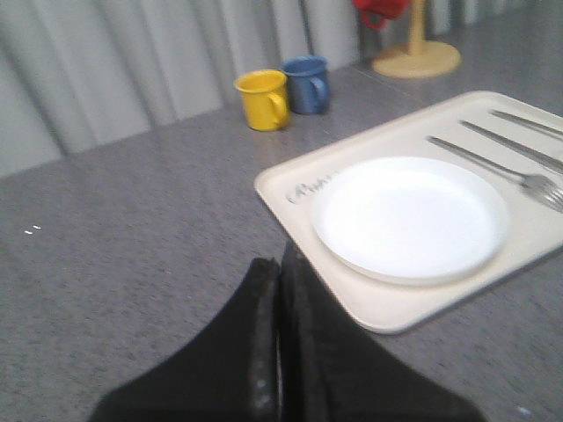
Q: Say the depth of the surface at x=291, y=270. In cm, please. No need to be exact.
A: around 11 centimetres
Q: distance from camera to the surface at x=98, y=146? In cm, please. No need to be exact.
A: around 70 centimetres
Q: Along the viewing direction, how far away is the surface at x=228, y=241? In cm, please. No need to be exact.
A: around 46 centimetres
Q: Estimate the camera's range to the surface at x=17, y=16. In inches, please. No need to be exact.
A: around 23 inches
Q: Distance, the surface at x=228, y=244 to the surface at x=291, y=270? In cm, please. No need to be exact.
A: around 35 centimetres
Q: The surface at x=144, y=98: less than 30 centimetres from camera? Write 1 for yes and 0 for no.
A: 0
